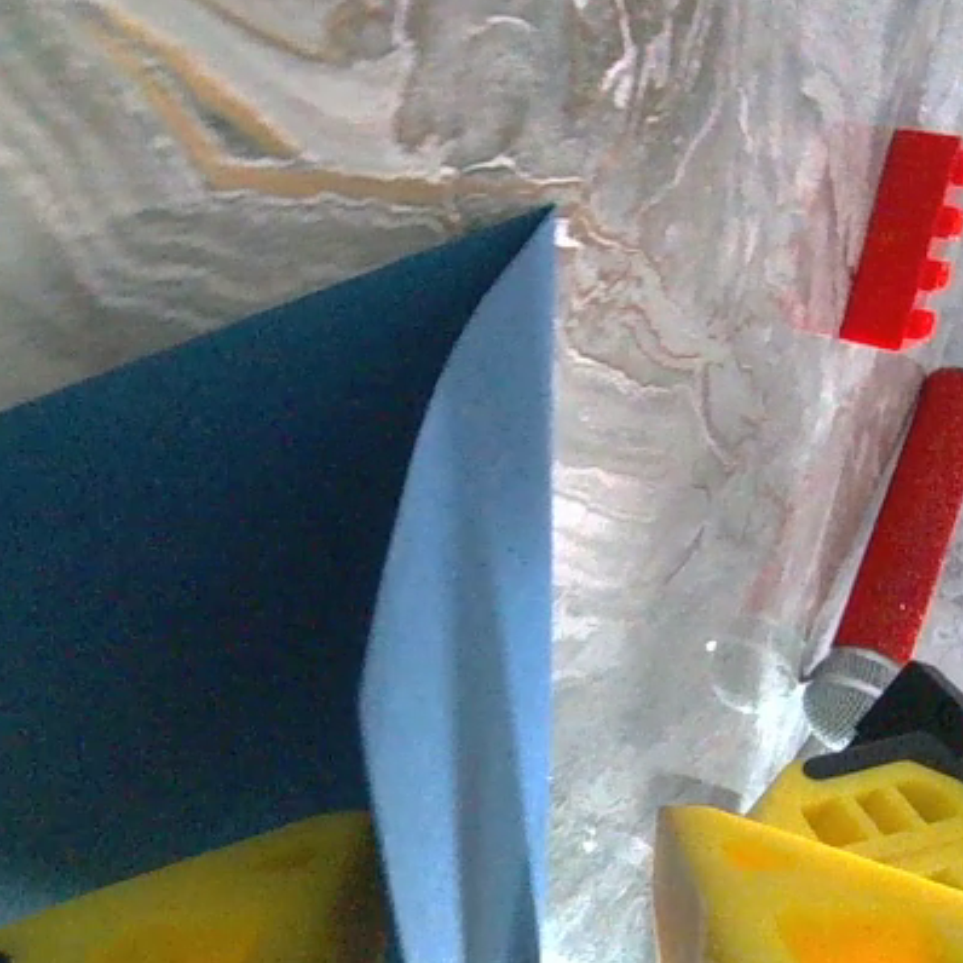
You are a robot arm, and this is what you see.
the paper at 81,601 horizontal offset from tool tip: Left by 34 millimeters.
wrist frame vert delta from the tool axis to the paper at 81,601: Up by 34 millimeters.
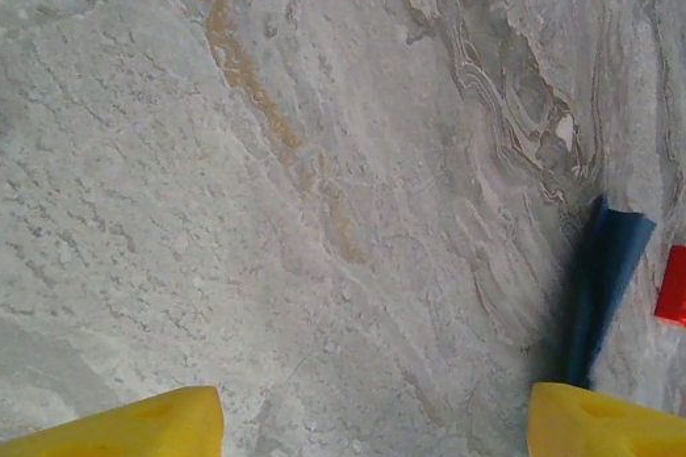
the blue paper at 603,273 horizontal offset from tool tip: Right by 139 millimeters.
